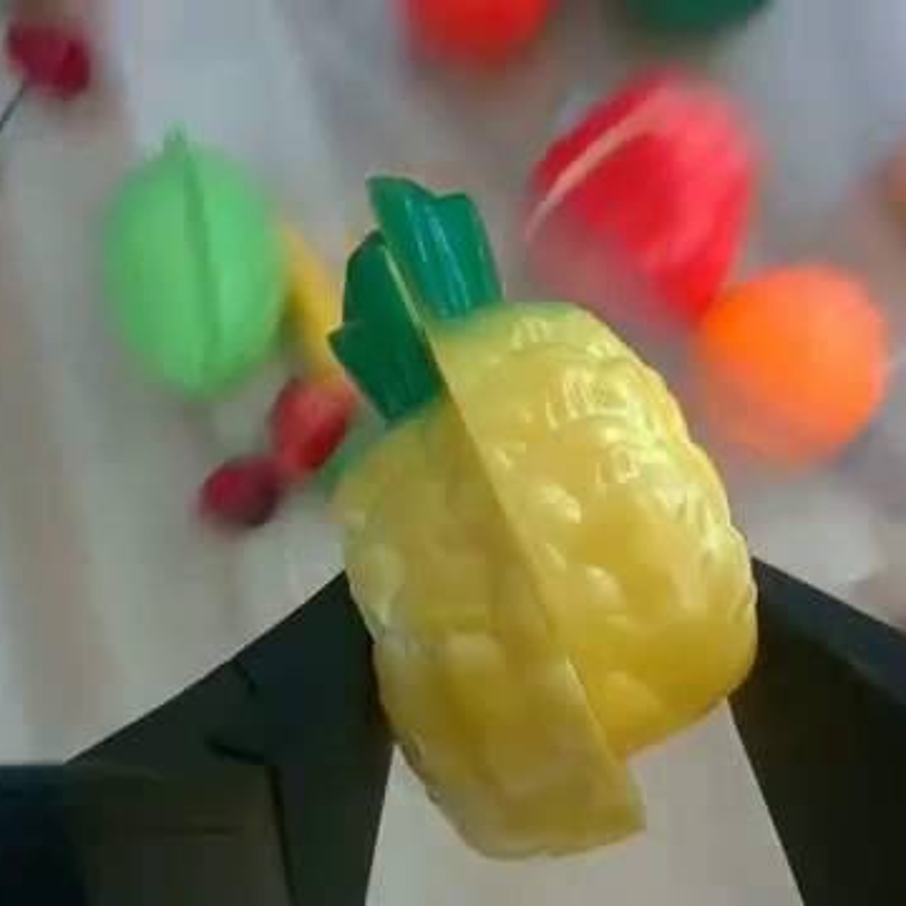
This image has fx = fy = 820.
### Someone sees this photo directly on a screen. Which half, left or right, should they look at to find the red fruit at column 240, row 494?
Left.

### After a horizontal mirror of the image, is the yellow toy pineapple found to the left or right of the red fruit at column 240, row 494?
Left.

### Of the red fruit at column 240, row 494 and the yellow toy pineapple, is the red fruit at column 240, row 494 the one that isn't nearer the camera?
Yes.

